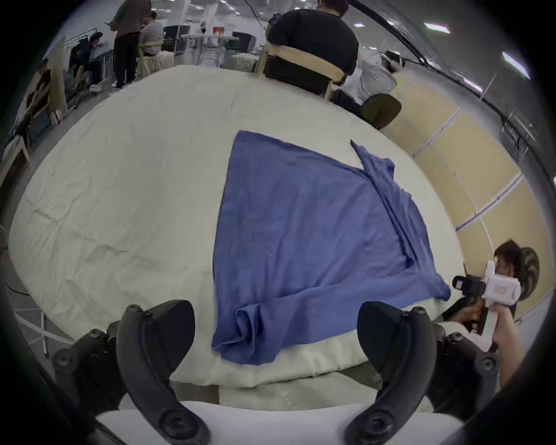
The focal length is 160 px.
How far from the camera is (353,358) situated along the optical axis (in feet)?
0.526

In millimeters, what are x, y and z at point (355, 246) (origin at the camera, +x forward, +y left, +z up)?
(250, -127, -37)

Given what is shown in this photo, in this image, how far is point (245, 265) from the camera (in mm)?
177

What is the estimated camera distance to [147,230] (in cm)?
15.2

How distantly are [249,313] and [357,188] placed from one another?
12.90 inches

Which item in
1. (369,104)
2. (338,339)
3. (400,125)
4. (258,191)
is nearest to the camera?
(338,339)

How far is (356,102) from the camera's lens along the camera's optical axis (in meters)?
1.172

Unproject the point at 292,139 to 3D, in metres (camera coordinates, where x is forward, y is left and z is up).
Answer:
(0.347, -0.033, 0.192)

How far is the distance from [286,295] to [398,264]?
0.250m

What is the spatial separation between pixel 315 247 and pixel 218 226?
13.1 cm

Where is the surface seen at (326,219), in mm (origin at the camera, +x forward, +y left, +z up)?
(256, -77, 7)

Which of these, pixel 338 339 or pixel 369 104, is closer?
pixel 338 339

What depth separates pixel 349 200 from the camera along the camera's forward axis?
0.996 feet

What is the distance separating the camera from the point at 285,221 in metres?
0.225

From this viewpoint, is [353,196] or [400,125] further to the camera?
[400,125]

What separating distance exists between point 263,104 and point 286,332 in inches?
21.51

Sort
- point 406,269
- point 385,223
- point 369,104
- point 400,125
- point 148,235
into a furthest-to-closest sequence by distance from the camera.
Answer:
point 400,125
point 369,104
point 385,223
point 406,269
point 148,235

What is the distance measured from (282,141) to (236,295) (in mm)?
305

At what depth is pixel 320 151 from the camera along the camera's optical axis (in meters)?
0.366

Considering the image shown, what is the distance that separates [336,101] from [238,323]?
1997 mm

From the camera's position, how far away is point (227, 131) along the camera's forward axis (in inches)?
11.22

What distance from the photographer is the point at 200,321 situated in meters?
0.133

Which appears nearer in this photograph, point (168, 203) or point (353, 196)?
point (168, 203)
